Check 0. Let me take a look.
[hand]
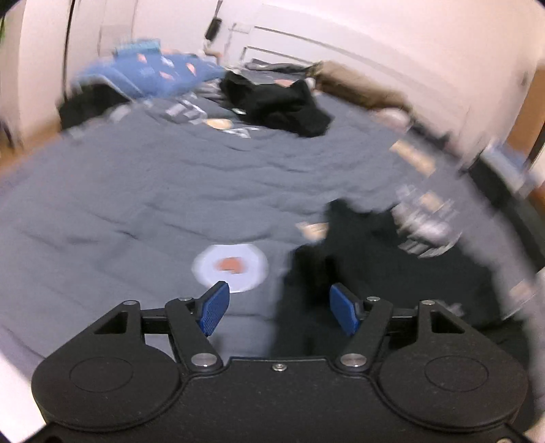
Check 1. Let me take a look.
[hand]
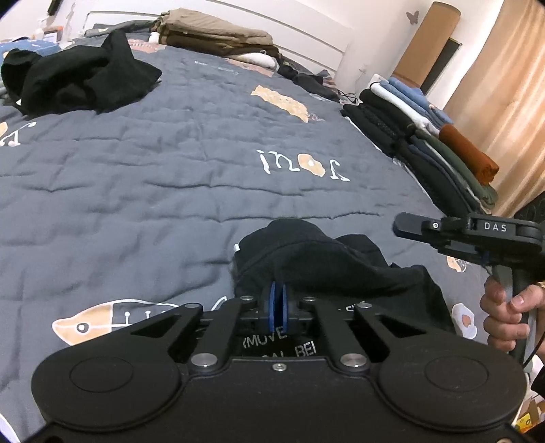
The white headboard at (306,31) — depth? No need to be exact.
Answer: 132 cm.
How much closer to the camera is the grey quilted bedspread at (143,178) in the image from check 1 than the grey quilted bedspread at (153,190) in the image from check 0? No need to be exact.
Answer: 7 cm.
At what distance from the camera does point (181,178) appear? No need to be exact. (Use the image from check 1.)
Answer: 27 cm.
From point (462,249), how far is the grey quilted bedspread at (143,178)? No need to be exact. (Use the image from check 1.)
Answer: 35 cm.
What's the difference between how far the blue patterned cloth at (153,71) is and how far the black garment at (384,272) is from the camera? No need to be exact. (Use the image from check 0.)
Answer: 34 cm.
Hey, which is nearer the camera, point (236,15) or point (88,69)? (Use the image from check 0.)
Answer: Point (88,69).
